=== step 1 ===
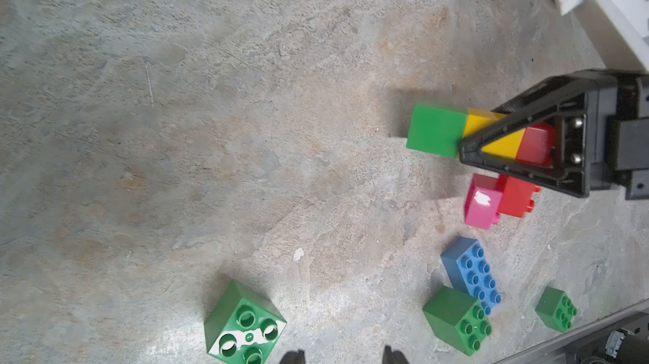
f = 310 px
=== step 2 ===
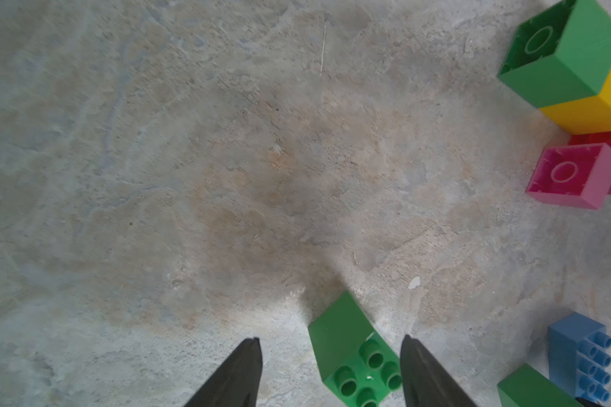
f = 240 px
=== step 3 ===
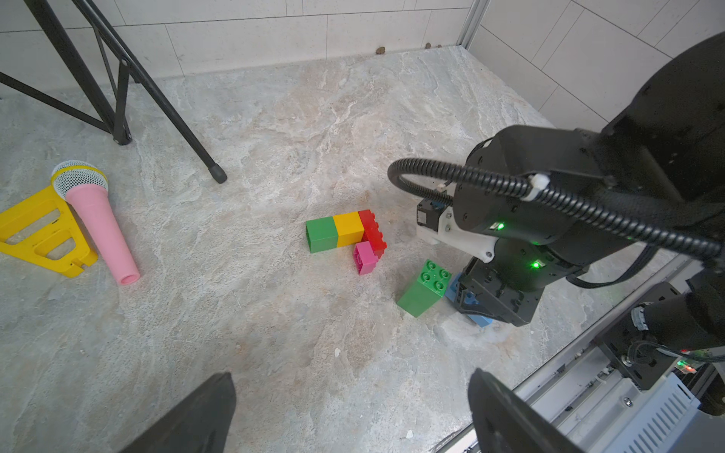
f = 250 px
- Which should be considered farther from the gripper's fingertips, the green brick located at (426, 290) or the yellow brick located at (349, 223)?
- the yellow brick
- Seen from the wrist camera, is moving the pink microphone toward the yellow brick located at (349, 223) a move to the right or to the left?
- right
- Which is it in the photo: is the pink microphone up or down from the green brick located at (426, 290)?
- up
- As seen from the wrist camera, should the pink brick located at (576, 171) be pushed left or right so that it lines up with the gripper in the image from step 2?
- left
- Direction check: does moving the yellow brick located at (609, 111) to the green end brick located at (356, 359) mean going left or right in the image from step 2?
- left
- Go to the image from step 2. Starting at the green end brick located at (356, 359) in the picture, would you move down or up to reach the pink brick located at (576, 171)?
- up
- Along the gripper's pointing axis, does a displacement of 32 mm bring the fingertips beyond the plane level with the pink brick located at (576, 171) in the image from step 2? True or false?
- false
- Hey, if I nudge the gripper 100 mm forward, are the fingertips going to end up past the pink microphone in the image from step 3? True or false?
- false
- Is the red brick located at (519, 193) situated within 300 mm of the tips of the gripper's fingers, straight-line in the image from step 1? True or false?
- true
